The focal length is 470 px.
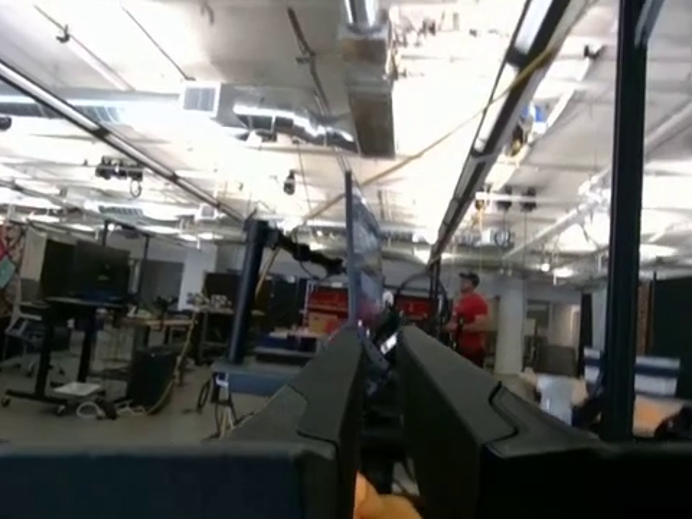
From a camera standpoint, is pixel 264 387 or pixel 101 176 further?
pixel 101 176

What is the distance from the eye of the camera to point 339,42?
9.065ft

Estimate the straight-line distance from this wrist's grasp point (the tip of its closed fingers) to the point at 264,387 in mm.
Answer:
1122

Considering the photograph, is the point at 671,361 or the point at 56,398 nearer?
the point at 671,361

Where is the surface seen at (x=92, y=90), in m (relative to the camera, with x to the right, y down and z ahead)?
(-2.099, -1.404, 3.819)

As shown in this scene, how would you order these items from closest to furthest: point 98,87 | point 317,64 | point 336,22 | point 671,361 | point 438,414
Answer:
point 438,414 → point 671,361 → point 336,22 → point 317,64 → point 98,87

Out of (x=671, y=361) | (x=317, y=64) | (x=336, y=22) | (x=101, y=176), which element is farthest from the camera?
(x=101, y=176)

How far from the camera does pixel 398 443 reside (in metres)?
0.735

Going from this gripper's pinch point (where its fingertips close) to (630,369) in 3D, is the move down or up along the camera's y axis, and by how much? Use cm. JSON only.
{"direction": "down", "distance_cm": 15.4}

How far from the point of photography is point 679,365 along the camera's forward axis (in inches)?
88.03

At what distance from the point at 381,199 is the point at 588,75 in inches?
94.43

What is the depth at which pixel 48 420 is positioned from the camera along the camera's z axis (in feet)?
12.402

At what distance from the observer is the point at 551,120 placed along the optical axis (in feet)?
11.902

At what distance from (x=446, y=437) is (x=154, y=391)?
5.220 meters

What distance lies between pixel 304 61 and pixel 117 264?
2901 millimetres

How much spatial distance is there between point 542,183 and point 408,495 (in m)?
4.815

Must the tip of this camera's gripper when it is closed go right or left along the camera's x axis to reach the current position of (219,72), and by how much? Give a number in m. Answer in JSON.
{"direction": "left", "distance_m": 1.009}

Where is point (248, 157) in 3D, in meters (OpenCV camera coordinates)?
(-1.102, -1.145, 5.260)

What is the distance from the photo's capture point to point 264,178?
5.645 m

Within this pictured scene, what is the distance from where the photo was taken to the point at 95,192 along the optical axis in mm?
5578

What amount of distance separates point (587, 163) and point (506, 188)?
89.6 centimetres

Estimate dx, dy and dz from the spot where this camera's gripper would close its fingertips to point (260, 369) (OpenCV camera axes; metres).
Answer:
(-0.235, 0.269, 1.111)

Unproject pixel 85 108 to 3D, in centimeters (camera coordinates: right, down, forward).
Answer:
(-218.5, -126.4, 386.4)

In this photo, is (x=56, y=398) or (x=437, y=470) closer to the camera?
(x=437, y=470)

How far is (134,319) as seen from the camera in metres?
5.056

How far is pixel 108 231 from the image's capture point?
5.606m

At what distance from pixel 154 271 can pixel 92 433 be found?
2.306 metres
